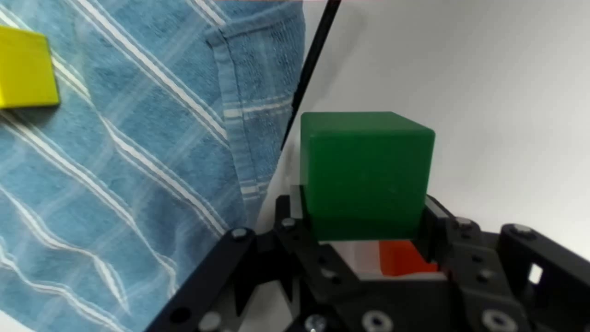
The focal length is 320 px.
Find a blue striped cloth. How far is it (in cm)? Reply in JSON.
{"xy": [138, 166], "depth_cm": 23.9}
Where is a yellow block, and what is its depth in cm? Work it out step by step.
Location: (27, 80)
Edges: (29, 32), (29, 106)
Apparent size = 106 - 32 = 74 px
True size: about 5.1 cm
Depth = focal length * true size / apparent size = 320 * 5.1 / 74 = 22.1 cm
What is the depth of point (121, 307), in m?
0.284
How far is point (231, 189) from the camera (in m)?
0.251
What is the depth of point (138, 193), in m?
0.246
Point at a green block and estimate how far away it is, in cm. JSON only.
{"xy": [365, 148], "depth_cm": 12.5}
